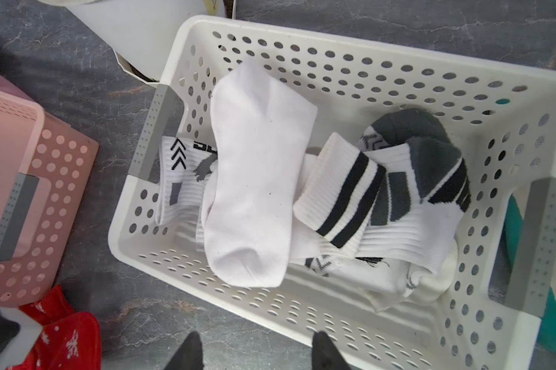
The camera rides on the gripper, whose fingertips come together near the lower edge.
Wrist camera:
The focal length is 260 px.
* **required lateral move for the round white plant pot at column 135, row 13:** left
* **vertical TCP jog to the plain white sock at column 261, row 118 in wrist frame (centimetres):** up 5.2
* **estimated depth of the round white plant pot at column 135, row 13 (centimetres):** 20.7
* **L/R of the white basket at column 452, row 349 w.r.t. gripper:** right
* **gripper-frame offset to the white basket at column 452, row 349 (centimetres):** right 14.9, then down 9.2, then forward 6.6
